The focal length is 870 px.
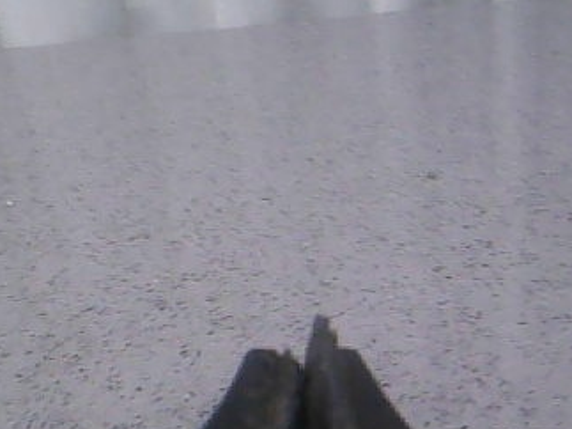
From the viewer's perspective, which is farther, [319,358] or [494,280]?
[494,280]

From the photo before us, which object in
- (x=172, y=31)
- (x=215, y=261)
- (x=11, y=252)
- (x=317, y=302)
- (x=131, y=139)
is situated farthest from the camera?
(x=172, y=31)

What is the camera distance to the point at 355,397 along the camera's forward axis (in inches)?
4.00

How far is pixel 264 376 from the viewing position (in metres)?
0.110

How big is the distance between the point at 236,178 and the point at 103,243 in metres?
0.085

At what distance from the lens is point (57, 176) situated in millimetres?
470

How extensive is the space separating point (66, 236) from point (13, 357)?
9.4cm

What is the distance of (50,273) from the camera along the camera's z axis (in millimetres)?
372

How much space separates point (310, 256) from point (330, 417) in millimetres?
268

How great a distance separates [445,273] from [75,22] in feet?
1.592

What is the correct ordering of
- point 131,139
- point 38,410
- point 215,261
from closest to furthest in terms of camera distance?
point 38,410
point 215,261
point 131,139

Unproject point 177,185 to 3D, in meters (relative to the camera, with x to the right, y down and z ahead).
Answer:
(-0.055, -0.015, 0.445)

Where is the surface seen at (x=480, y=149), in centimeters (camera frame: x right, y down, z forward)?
(10.2, -3.4, 45.2)

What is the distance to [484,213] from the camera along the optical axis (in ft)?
1.265

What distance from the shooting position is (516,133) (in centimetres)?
46.8

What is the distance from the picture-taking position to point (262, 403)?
0.102 m

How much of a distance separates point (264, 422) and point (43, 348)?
242mm

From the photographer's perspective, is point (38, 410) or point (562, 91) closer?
point (38, 410)

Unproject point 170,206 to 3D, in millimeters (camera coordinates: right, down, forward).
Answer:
(-56, -4, 422)

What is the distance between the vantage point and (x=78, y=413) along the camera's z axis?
28.5 cm

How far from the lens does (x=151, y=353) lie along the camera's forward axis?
12.24 inches

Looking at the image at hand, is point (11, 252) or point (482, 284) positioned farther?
point (11, 252)

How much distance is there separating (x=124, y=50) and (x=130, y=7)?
0.050m
